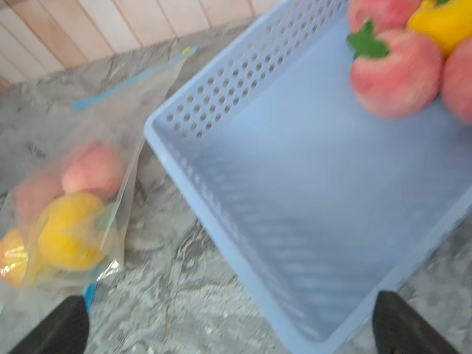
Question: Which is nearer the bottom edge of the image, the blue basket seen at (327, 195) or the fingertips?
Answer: The fingertips are nearer the bottom of the image than the blue basket seen at (327, 195).

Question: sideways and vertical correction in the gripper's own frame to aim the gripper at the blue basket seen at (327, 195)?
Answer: To center the blue basket seen at (327, 195) on the tool axis, the gripper moves 9.3 cm to the right and 10.0 cm down.

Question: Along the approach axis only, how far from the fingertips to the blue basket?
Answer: Moving straight along its axis, the tool tip reaches the level of the blue basket after 18.6 cm.

